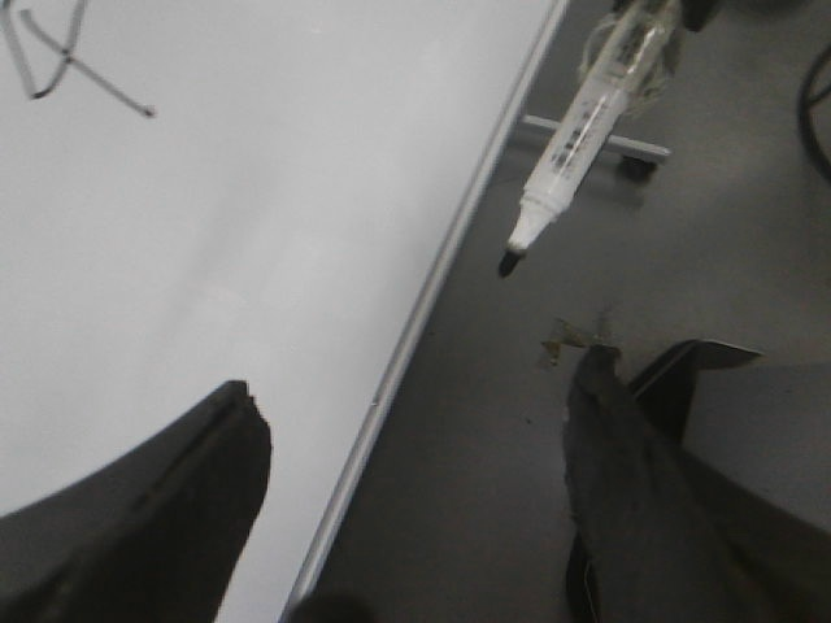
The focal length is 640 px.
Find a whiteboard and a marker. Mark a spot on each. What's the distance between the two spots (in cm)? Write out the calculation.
Whiteboard: at (261, 234), depth ≈ 39.2 cm
Marker: at (630, 55), depth ≈ 19.0 cm
Gap across the image ≈ 16.2 cm
Depth gap = 39.2 - 19.0 = 20.2 cm
Straight-line distance = sqrt(gap across the image^2 + depth gap^2) = sqrt(16.2^2 + 20.2^2) = 25.9 cm
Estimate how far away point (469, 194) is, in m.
0.520
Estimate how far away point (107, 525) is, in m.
0.067
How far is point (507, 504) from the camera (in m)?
0.998
